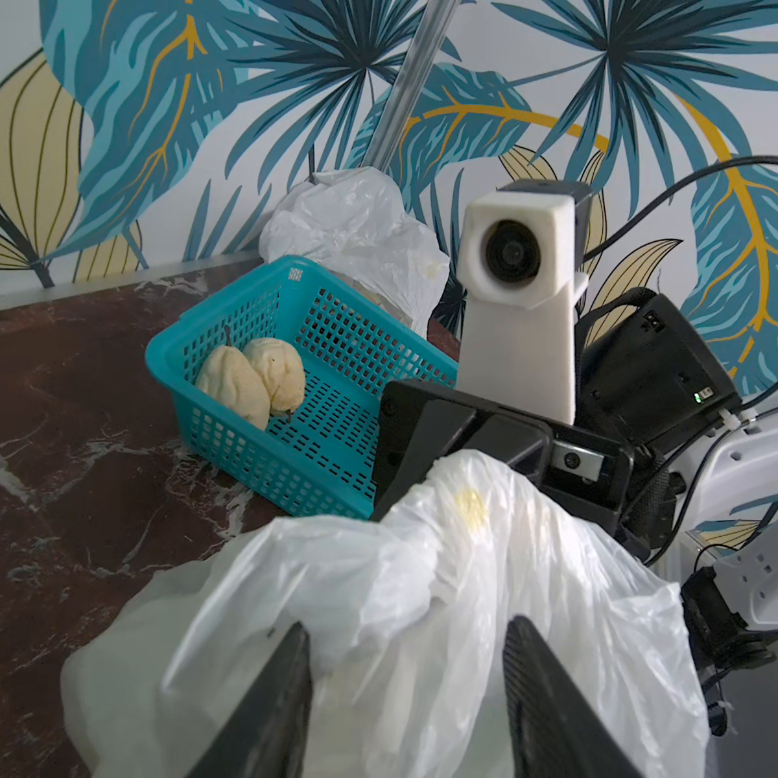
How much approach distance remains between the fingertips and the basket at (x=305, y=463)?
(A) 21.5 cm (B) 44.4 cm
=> (A) 21.5 cm
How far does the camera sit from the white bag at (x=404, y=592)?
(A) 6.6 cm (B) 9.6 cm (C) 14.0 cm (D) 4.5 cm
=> (B) 9.6 cm
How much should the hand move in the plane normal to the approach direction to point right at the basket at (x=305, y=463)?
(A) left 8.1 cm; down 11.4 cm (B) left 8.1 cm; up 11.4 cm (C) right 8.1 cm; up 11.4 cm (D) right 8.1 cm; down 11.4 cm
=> (A) left 8.1 cm; down 11.4 cm
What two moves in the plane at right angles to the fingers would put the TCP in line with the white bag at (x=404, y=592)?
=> left 0.1 cm; up 0.7 cm
